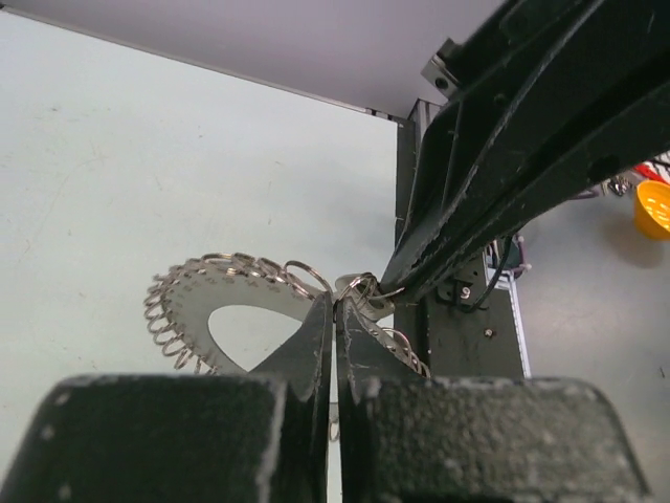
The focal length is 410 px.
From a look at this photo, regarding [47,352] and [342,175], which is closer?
[47,352]

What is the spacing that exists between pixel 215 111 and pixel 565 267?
55.9cm

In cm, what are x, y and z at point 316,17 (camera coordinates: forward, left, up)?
(64.1, 3.5, 37.5)

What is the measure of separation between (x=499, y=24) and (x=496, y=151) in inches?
2.08

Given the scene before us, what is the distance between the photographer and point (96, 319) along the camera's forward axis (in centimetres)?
39.1

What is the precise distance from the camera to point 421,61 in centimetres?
68.4

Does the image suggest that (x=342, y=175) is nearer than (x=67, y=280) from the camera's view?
No

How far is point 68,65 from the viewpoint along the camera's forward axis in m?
0.572

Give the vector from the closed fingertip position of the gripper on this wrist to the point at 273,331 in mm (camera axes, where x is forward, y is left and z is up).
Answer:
(280, 66, -63)

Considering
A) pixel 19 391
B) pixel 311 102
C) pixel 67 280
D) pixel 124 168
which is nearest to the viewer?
pixel 19 391

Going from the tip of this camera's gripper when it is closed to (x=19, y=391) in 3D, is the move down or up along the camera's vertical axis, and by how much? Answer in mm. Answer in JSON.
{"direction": "down", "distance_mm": 98}

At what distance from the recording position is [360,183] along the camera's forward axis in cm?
58.5

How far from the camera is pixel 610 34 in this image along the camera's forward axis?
0.109m

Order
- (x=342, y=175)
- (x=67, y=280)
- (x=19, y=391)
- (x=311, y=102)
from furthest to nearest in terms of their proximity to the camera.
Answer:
(x=311, y=102) > (x=342, y=175) > (x=67, y=280) > (x=19, y=391)

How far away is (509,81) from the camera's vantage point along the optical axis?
141 mm

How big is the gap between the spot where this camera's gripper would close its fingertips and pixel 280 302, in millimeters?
44

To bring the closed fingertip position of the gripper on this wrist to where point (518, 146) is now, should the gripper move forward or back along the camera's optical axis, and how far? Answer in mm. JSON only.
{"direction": "back", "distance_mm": 21}

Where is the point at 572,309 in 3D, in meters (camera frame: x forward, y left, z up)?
(0.548, -0.315, -0.074)

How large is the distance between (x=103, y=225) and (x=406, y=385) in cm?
49.2

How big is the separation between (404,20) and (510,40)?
57.2cm

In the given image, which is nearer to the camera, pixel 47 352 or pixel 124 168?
pixel 47 352

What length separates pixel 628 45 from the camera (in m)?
0.109

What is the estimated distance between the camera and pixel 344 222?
539mm

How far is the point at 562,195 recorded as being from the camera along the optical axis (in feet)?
0.427

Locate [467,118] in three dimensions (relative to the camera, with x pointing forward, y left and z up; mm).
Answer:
(150, -47, 50)

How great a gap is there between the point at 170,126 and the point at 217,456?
0.599 meters

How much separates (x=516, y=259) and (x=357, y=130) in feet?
1.018
